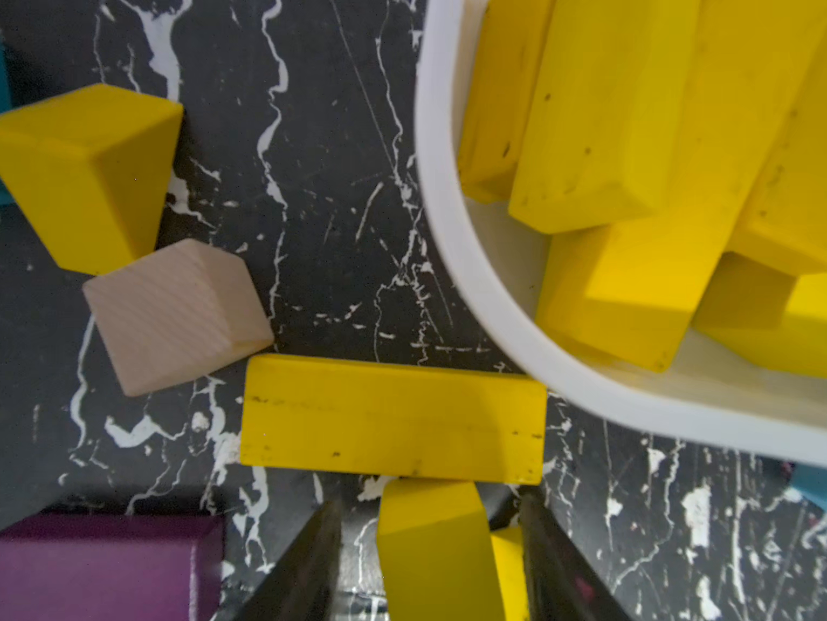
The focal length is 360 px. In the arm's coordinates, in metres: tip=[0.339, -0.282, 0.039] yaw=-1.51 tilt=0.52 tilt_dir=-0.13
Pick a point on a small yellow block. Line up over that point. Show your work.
Small yellow block: pixel (438, 561)
Where the gripper would land: (434, 520)
Gap right in the picture ~ 0.000 m
Gap up in the picture ~ -0.004 m
Picture right, in the arm's axes = (cos(yaw), sin(yaw)) = (cos(-1.51), sin(-1.51)) = (0.061, -0.998)
Picture up, in the arm's axes = (-sin(yaw), cos(yaw)) = (0.998, 0.061)
Move = gap right * picture right + gap up * picture up = 0.000 * (0.061, -0.998) + (-0.004) * (0.998, 0.061) = (-0.004, 0.000) m
Goal = tip + move = (0.339, -0.282) + (-0.004, 0.000) = (0.335, -0.282) m
Length of the move = sqrt((-0.004)**2 + 0.000**2) = 0.004 m
Lined up to begin with (within 0.02 m)? 0.004 < 0.02, so yes
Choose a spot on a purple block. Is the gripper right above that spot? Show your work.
Purple block: pixel (96, 577)
Where the gripper would land: (434, 520)
Gap right in the picture ~ -0.093 m
Gap up in the picture ~ -0.017 m
Picture right, in the arm's axes = (cos(yaw), sin(yaw)) = (cos(-1.51), sin(-1.51)) = (0.061, -0.998)
Picture up, in the arm's axes = (-sin(yaw), cos(yaw)) = (0.998, 0.061)
Move = gap right * picture right + gap up * picture up = -0.093 * (0.061, -0.998) + (-0.017) * (0.998, 0.061) = (-0.023, 0.092) m
Goal = tip + move = (0.339, -0.282) + (-0.023, 0.092) = (0.316, -0.190) m
Length of the move = sqrt((-0.023)**2 + 0.092**2) = 0.095 m
Lined up (within 0.02 m)? 0.095 >= 0.02, so no
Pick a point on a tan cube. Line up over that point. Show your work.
Tan cube: pixel (172, 314)
Where the gripper would land: (434, 520)
Gap right in the picture ~ -0.064 m
Gap up in the picture ~ 0.051 m
Picture right, in the arm's axes = (cos(yaw), sin(yaw)) = (cos(-1.51), sin(-1.51)) = (0.061, -0.998)
Picture up, in the arm's axes = (-sin(yaw), cos(yaw)) = (0.998, 0.061)
Move = gap right * picture right + gap up * picture up = -0.064 * (0.061, -0.998) + 0.051 * (0.998, 0.061) = (0.047, 0.067) m
Goal = tip + move = (0.339, -0.282) + (0.047, 0.067) = (0.386, -0.215) m
Length of the move = sqrt(0.047**2 + 0.067**2) = 0.082 m
Lined up to begin with (within 0.02 m)? 0.082 >= 0.02, so no
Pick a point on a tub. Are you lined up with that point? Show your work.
Tub: pixel (438, 169)
Where the gripper would land: (434, 520)
Gap right in the picture ~ -0.003 m
Gap up in the picture ~ 0.070 m
Picture right, in the arm's axes = (cos(yaw), sin(yaw)) = (cos(-1.51), sin(-1.51)) = (0.061, -0.998)
Picture up, in the arm's axes = (-sin(yaw), cos(yaw)) = (0.998, 0.061)
Move = gap right * picture right + gap up * picture up = -0.003 * (0.061, -0.998) + 0.070 * (0.998, 0.061) = (0.070, 0.007) m
Goal = tip + move = (0.339, -0.282) + (0.070, 0.007) = (0.409, -0.275) m
Length of the move = sqrt(0.070**2 + 0.007**2) = 0.070 m
Lined up (within 0.02 m)? 0.070 >= 0.02, so no
